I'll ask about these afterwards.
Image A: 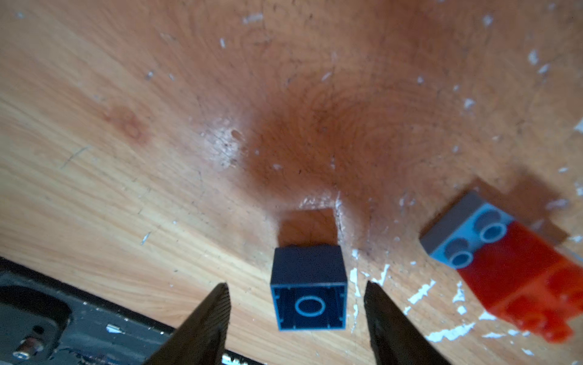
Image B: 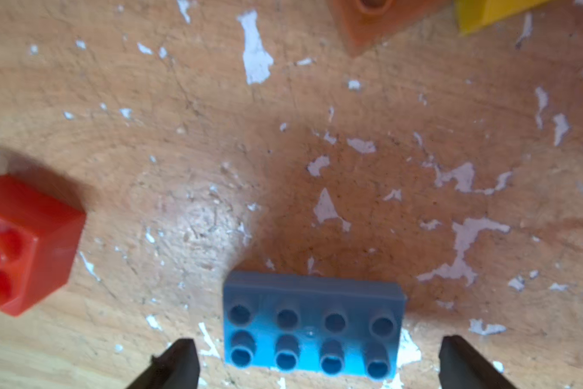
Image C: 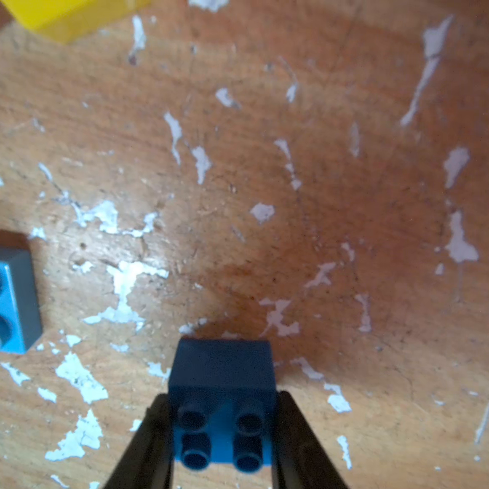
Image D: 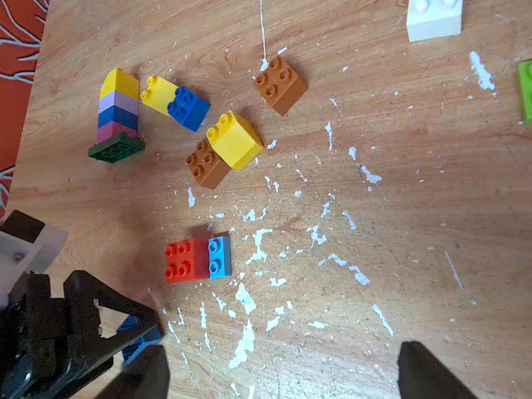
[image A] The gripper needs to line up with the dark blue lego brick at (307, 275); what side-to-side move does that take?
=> Maybe 0.6 centimetres to the right.
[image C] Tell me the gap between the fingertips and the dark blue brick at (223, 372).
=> About 1.8 centimetres.
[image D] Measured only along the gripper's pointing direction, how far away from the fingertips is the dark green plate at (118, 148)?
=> 26.5 centimetres or so.
